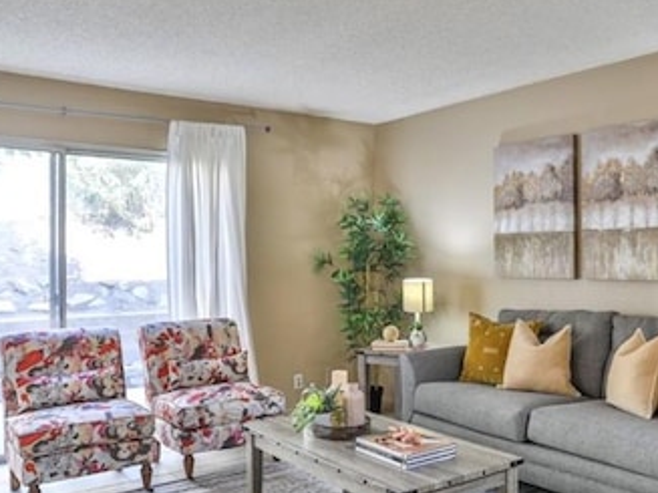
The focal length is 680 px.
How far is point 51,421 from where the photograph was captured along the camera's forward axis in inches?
145

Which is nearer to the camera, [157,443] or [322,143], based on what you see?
[157,443]

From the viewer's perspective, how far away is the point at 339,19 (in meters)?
3.48

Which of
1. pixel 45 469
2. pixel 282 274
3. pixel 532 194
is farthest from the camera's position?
pixel 282 274

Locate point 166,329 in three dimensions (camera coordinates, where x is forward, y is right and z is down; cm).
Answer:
(458, -102, 54)

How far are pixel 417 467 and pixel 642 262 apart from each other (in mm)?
2104

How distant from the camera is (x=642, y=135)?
3828mm

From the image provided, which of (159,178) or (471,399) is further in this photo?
(159,178)

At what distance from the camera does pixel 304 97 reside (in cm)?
518

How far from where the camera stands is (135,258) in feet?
17.0

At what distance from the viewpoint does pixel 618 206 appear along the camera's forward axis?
13.0 ft

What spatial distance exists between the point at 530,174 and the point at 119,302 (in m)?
3.03

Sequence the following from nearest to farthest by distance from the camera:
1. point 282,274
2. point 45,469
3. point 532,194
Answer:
point 45,469
point 532,194
point 282,274

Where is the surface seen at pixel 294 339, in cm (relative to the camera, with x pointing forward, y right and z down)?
(570, -26, 77)

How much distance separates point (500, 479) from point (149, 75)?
344cm

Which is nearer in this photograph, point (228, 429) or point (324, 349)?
point (228, 429)

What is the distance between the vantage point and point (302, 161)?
5775 millimetres

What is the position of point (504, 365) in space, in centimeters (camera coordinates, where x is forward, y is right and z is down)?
(405, 107, 73)

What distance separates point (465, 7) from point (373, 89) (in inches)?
65.0

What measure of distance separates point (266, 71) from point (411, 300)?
1936 mm

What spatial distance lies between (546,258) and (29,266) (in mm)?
3433

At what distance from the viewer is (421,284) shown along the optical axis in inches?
202

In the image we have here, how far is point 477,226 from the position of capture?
16.7 ft
